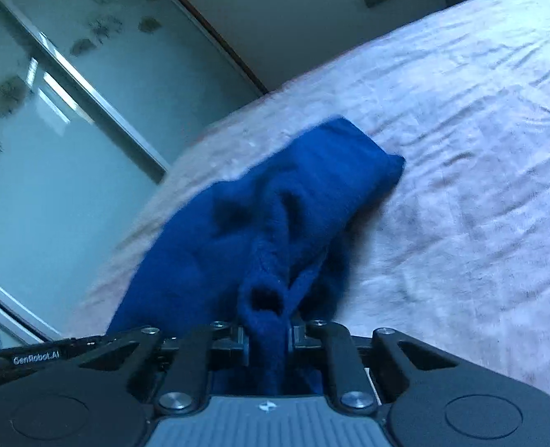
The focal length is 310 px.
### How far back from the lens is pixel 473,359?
about 3.9 in

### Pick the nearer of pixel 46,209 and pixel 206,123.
pixel 46,209

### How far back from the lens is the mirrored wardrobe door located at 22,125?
about 28.5 in

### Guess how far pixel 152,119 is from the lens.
about 42.6 in

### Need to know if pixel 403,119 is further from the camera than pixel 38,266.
no

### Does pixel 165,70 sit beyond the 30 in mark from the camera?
yes

